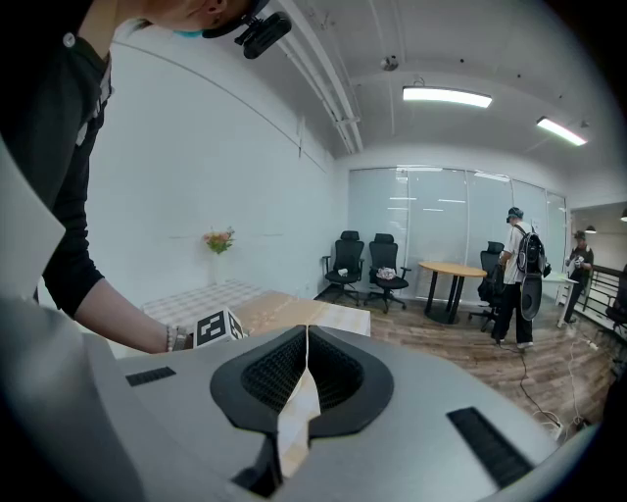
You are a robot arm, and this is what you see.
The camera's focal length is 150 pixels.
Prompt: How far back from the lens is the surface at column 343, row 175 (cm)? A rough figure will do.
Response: 259 cm.

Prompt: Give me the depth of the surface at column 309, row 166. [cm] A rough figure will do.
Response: 177 cm.

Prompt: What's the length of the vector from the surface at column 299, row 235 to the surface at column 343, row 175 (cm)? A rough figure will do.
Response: 168 cm.

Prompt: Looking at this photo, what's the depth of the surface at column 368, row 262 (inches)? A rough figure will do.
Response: 101 in.

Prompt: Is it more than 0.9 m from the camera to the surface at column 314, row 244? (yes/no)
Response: Yes.

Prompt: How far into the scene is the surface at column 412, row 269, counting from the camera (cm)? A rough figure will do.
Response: 227 cm.

